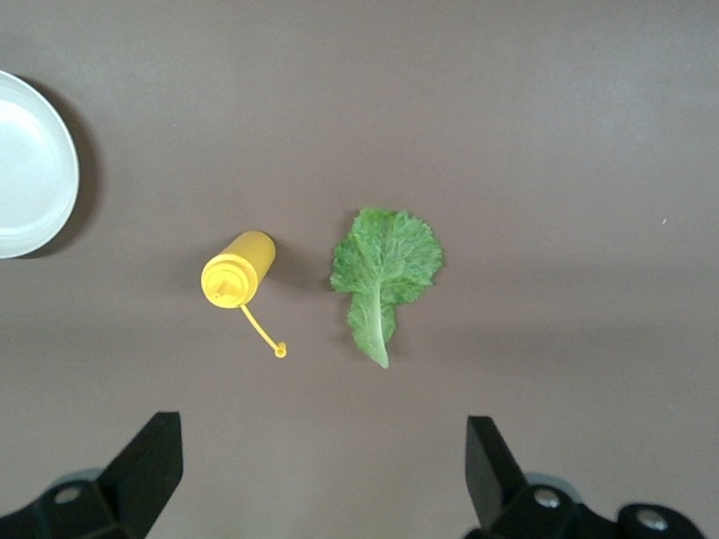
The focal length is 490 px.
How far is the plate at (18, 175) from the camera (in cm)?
51.2
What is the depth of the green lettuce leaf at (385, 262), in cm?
54.4
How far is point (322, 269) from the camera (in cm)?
55.2
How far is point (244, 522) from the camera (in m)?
0.616
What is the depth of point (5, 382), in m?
0.573
